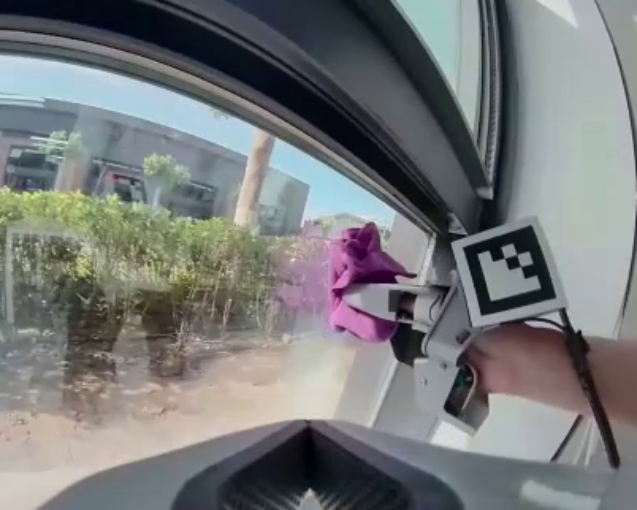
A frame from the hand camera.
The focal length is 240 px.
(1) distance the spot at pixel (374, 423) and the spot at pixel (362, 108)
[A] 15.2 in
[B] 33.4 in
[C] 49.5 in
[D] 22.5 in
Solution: [D] 22.5 in
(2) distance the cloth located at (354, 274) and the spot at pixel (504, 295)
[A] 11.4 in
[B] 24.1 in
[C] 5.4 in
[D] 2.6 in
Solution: [C] 5.4 in
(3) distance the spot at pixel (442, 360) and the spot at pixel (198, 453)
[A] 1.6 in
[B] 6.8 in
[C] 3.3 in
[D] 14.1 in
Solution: [B] 6.8 in
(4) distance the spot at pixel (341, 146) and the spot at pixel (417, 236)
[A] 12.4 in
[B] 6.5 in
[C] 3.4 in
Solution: [A] 12.4 in
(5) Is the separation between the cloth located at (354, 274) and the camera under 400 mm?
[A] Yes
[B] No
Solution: [A] Yes
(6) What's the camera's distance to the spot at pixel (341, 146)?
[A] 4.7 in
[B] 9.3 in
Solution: [B] 9.3 in
